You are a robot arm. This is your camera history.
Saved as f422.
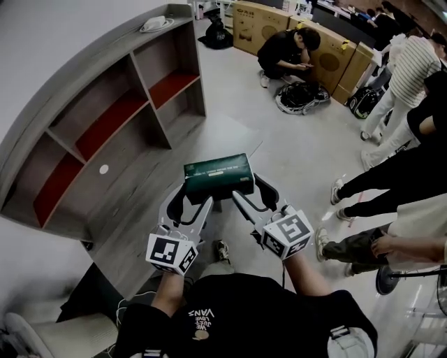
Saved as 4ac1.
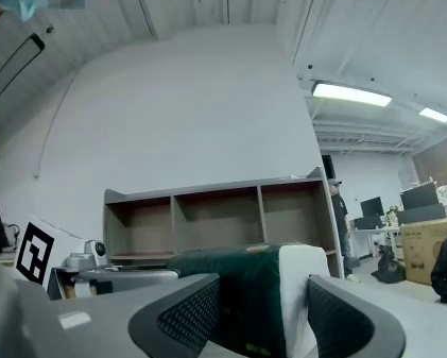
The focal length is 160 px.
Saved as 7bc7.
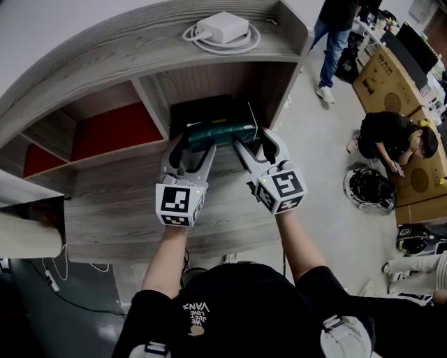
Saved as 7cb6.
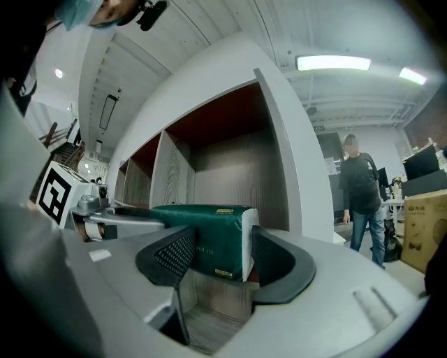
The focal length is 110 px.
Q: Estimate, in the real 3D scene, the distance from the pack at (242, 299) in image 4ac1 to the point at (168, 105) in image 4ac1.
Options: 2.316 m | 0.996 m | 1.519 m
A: 0.996 m
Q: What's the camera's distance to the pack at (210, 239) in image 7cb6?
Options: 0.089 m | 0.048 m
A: 0.089 m
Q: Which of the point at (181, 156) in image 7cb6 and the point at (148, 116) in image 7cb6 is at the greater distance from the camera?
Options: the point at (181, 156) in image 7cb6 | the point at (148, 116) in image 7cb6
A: the point at (148, 116) in image 7cb6
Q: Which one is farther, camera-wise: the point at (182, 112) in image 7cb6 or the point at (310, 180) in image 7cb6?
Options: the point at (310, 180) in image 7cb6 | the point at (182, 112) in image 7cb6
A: the point at (182, 112) in image 7cb6
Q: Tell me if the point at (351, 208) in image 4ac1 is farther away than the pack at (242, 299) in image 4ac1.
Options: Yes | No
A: Yes
